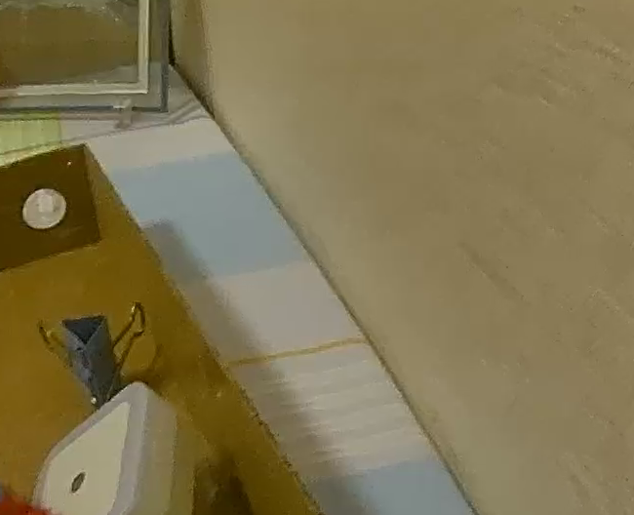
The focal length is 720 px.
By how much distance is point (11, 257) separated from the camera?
1.264ft

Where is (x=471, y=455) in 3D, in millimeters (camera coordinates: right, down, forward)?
(61, 73, 267)

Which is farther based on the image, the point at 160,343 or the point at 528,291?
the point at 160,343

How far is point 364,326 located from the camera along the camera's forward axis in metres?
0.36

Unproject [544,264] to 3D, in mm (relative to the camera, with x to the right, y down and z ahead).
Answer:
(67, 0, 208)

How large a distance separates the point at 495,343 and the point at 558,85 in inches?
3.65

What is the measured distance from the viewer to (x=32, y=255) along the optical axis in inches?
15.38

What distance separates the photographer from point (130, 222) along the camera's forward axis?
1.029ft

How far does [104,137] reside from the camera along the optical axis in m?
0.54

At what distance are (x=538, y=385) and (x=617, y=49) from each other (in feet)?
0.35

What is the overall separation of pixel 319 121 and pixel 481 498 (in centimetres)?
19.7

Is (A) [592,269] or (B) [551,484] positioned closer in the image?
(A) [592,269]

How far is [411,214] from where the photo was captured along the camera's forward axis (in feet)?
0.94

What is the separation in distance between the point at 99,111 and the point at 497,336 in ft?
1.40

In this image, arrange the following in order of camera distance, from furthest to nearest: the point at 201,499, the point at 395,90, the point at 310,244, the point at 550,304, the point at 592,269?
the point at 310,244, the point at 395,90, the point at 201,499, the point at 550,304, the point at 592,269

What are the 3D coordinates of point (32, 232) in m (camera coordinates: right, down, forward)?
(-0.157, -0.017, 0.386)

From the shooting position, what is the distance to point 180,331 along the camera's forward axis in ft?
0.91

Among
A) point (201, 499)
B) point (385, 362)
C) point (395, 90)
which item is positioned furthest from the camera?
point (385, 362)

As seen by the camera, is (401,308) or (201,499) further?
(401,308)

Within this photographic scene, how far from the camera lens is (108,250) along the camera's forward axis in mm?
394

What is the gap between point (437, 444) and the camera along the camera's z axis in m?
0.29

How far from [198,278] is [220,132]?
0.19 m

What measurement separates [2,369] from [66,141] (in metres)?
0.27
